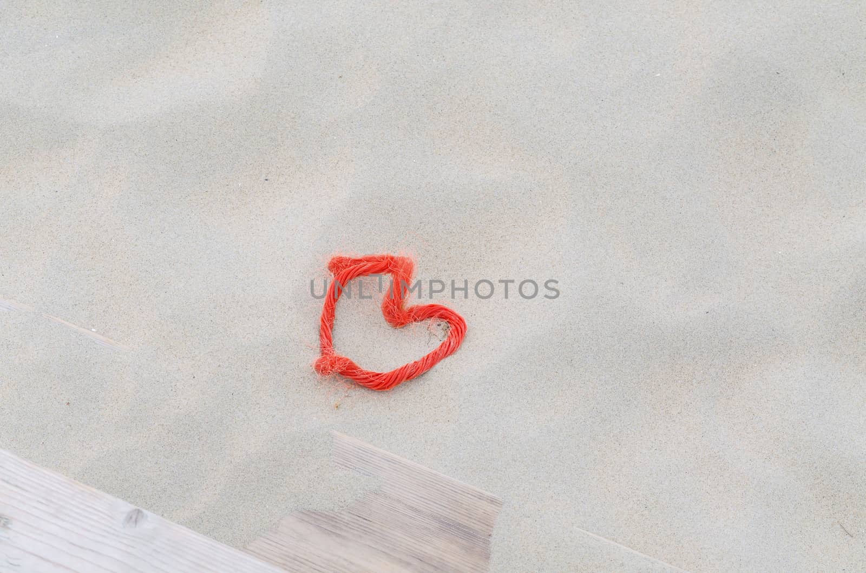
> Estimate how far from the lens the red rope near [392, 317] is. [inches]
roughly 27.5 inches
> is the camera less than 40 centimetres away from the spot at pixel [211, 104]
no
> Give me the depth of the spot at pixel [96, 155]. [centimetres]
roughly 74.6 centimetres
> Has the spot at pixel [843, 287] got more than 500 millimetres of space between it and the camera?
yes
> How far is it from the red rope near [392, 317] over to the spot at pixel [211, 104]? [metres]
roughly 0.262 metres
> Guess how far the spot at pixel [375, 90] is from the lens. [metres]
roughly 0.773 metres
